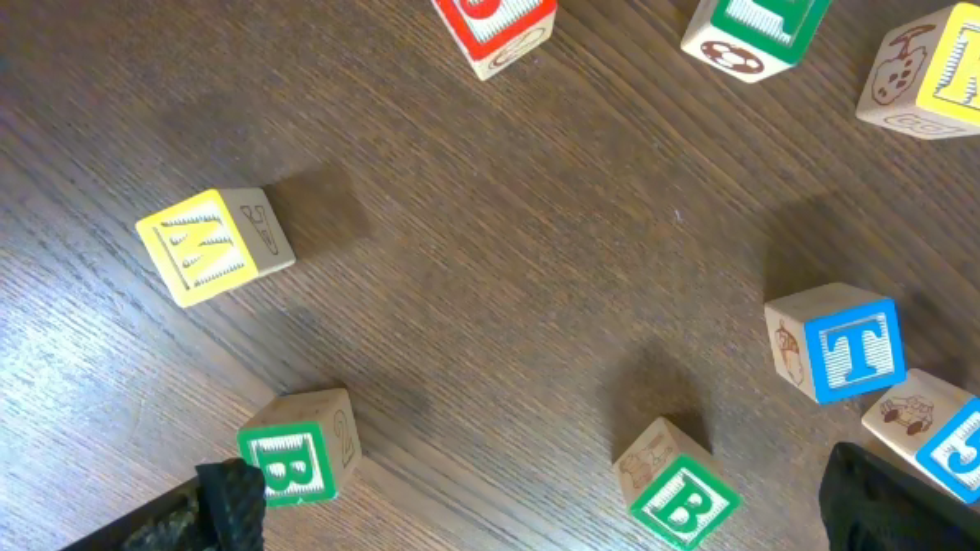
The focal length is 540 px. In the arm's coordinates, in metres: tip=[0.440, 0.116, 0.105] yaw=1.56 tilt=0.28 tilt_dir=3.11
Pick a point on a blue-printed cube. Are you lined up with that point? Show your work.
Blue-printed cube: pixel (834, 321)
Spot straight below the gripper: (523, 332)
Gap right in the image ~ 0.102 m
Gap up in the image ~ 0.012 m
Image right, in the arm's axes = (cos(yaw), sin(yaw)) = (cos(1.56), sin(1.56)) = (0.011, 1.000)
Image up, in the arm's axes = (-sin(yaw), cos(yaw)) = (-1.000, 0.011)
Move = gap right * image right + gap up * image up = 0.102 * (0.011, 1.000) + 0.012 * (-1.000, 0.011) = (-0.011, 0.102) m
Target = tip + move = (0.440, 0.116) + (-0.011, 0.102) = (0.429, 0.218) m
Length of the move = sqrt((-0.011)**2 + 0.102**2) = 0.103 m
Lined up (within 0.02 m)? 0.103 >= 0.02, so no
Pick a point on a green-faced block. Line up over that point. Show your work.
Green-faced block: pixel (681, 500)
Spot straight below the gripper: (523, 332)
Gap right in the image ~ 0.056 m
Gap up in the image ~ -0.053 m
Image right, in the arm's axes = (cos(yaw), sin(yaw)) = (cos(1.56), sin(1.56)) = (0.011, 1.000)
Image up, in the arm's axes = (-sin(yaw), cos(yaw)) = (-1.000, 0.011)
Move = gap right * image right + gap up * image up = 0.056 * (0.011, 1.000) + (-0.053) * (-1.000, 0.011) = (0.054, 0.055) m
Target = tip + move = (0.440, 0.116) + (0.054, 0.055) = (0.494, 0.171) m
Length of the move = sqrt(0.054**2 + 0.055**2) = 0.077 m
Lined up before moving (within 0.02 m)? 0.077 >= 0.02, so no
